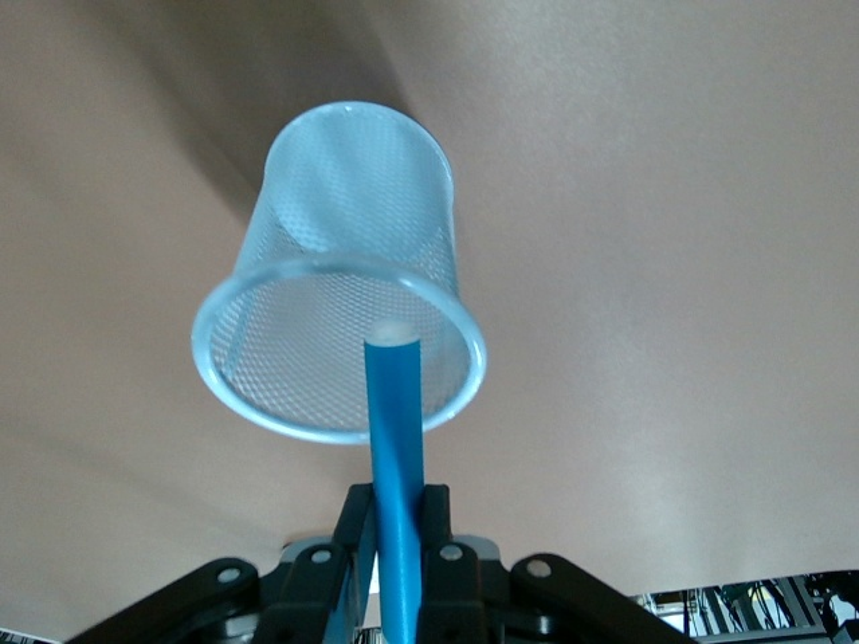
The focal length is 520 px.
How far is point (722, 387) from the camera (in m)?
0.328
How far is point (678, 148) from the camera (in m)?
0.210
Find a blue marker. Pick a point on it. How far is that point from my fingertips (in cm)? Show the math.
Where the fingertips would meet: at (398, 513), depth ≈ 16.4 cm
Blue marker: at (396, 455), depth ≈ 13.7 cm
Forward = object depth - fingertip depth = 13.7 - 16.4 = -2.7 cm
Right of the fingertips ≈ 0.1 cm
Down from the fingertips ≈ -2.5 cm
Straight-line distance = √(forward² + right² + down²) = √((-2.7)² + 0.1² + (-2.5)²) = 3.7 cm
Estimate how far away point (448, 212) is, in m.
0.195
